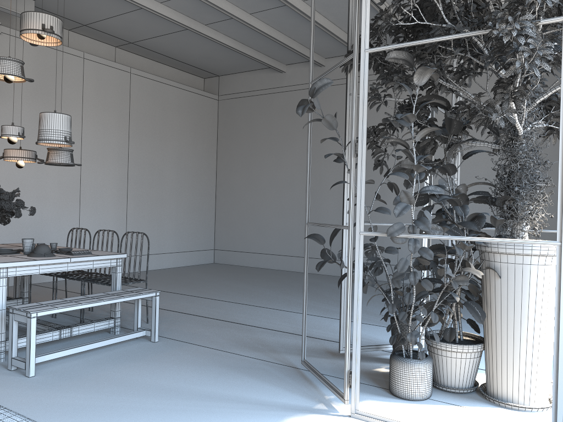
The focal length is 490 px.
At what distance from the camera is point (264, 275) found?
31.0ft

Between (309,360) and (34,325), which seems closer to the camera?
(34,325)

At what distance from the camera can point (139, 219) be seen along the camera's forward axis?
9.42 metres

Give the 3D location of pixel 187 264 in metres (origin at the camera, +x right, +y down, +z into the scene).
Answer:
(-2.04, 1.15, 10.54)

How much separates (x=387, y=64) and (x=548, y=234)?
207 inches

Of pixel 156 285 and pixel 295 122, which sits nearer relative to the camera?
pixel 156 285

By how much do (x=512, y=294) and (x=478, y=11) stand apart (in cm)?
196

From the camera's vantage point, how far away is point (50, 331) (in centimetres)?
420

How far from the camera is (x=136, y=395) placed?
324 cm

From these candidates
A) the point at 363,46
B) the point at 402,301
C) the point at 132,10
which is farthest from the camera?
the point at 132,10

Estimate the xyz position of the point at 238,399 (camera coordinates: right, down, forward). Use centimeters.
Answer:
(-28, 125, 323)

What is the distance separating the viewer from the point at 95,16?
26.0ft

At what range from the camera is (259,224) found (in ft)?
34.7

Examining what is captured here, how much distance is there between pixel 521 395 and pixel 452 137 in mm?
1905

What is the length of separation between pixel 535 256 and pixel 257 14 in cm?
599

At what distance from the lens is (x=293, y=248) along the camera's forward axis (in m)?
10.1

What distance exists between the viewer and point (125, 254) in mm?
4794

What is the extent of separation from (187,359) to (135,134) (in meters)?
6.20

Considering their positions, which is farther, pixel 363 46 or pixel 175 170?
pixel 175 170

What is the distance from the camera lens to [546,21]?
246cm

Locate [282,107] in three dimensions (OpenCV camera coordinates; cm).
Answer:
(2, -218, 1030)

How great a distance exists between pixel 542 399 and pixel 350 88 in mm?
2713

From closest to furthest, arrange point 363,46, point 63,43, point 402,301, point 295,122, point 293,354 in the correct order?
point 363,46, point 402,301, point 293,354, point 63,43, point 295,122
